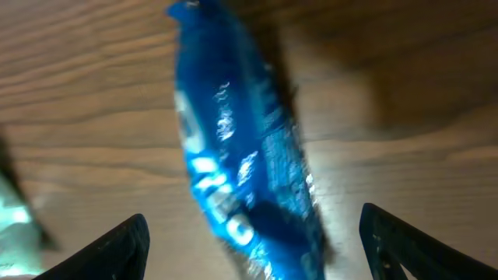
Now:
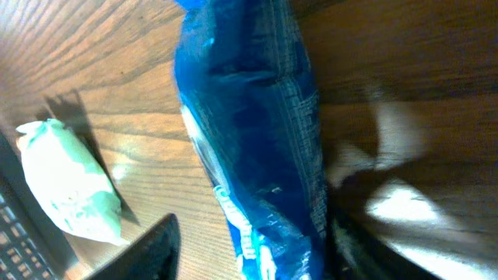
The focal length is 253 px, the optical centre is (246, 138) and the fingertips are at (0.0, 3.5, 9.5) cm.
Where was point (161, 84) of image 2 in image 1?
[115, 127]
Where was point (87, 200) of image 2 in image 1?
[1, 234]
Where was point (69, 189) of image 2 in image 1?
out of view
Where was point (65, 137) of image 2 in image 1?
out of view
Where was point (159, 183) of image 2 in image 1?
[96, 207]
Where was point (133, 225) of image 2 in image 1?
[54, 254]
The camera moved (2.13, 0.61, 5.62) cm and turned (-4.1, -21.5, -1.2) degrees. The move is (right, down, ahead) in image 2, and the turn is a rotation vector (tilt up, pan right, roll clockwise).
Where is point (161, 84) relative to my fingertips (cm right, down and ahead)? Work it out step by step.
In image 1: (115, 127)
Lens distortion: small
With the camera's turn undone = (115, 127) rotated by (4.1, 21.5, 1.2) degrees = (220, 109)
Disparity in x = 220 - 161 = 59 px
Pixels from centre = 220 - 246 = -26 px
Depth = (focal length * move right - pixels from centre * move ahead) / disparity = (253 * 2.13 - (-26) * 5.62) / 59 = (538.89 - (-146.12)) / 59 = 685.01 / 59 = 11.6 cm
Right of the camera = (x - centre x) * depth / focal length = (161 - 246) * 11.6 / 253 = -3.9 cm
Down from the camera = (y - centre y) * depth / focal length = (84 - 138) * 11.6 / 253 = -2.5 cm
From the fingertips = (right, down, depth) - fingertips = (-3.9, -2.5, 11.6) - (0.0, 3.5, 9.5) = (-3.9, -6.0, 2.1) cm
If I closed now, would that point be between the fingertips? no
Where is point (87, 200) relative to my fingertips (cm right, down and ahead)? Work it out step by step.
In image 1: (1, 234)
Lens distortion: small
With the camera's turn undone = (1, 234) rotated by (4.1, 21.5, 1.2) degrees = (142, 192)
Disparity in x = 142 - 87 = 55 px
Pixels from centre = 142 - 246 = -104 px
Depth = (focal length * move right - pixels from centre * move ahead) / disparity = (253 * 2.13 - (-104) * 5.62) / 55 = (538.89 - (-584.48)) / 55 = 1123.37 / 55 = 20.4 cm
Right of the camera ≈ -13.0 cm
Down from the camera ≈ 5.0 cm
From the fingertips = (right, down, depth) - fingertips = (-13.0, 5.0, 20.4) - (0.0, 3.5, 9.5) = (-13.0, 1.5, 10.9) cm
If I closed now, would that point be between the fingertips? no
